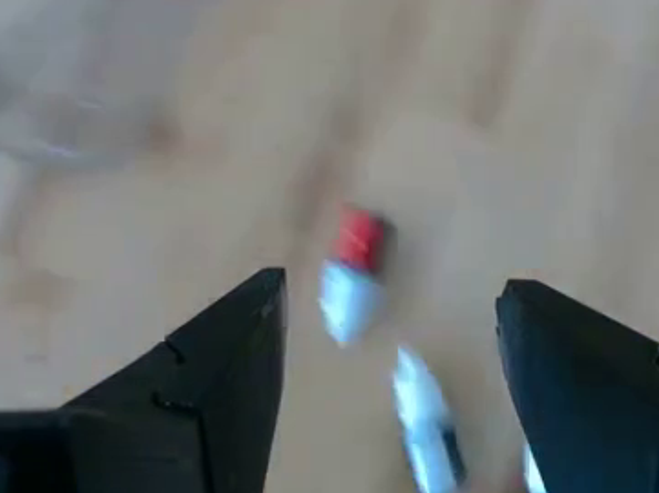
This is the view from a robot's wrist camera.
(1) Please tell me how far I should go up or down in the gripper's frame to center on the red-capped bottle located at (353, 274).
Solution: 4.7 cm down
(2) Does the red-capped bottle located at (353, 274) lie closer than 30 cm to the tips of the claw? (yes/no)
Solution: Yes
